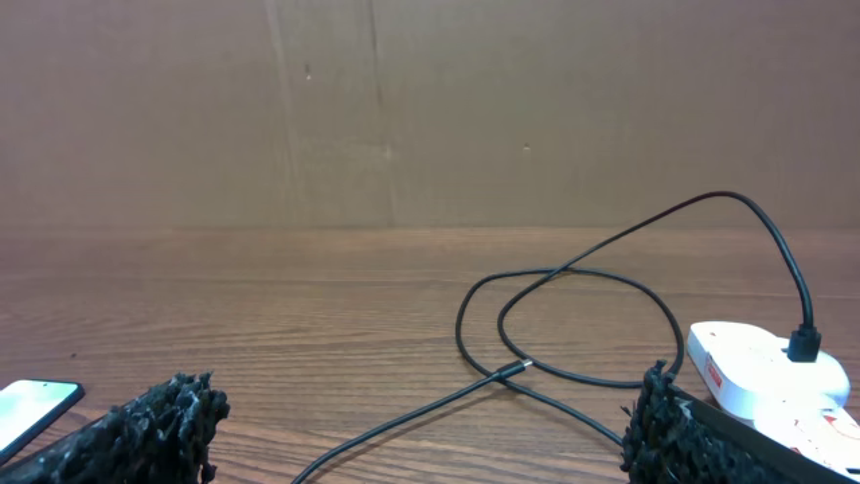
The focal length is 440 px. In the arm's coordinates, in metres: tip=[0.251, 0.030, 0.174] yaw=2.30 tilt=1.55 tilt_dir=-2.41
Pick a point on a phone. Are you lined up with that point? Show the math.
Phone: at (36, 401)
Going straight down, the gripper lands: below the image
Error right in the image ≈ -0.340 m
Error up in the image ≈ 0.197 m
Image right, in the arm's axes = (cos(yaw), sin(yaw)) = (cos(2.30), sin(2.30)) = (-0.666, 0.746)
Image up, in the arm's axes = (-sin(yaw), cos(yaw)) = (-0.746, -0.666)
Move = error right × image right + error up × image up = -0.340 × (-0.666, 0.746) + 0.197 × (-0.746, -0.666) = (0.079, -0.385) m
New position = tip + move = (0.251, 0.030) + (0.079, -0.385) = (0.330, -0.355) m
Length of the move = √(0.079² + (-0.385)²) = 0.393 m
Lined up (within 0.02 m)? 0.393 ≥ 0.02, so no
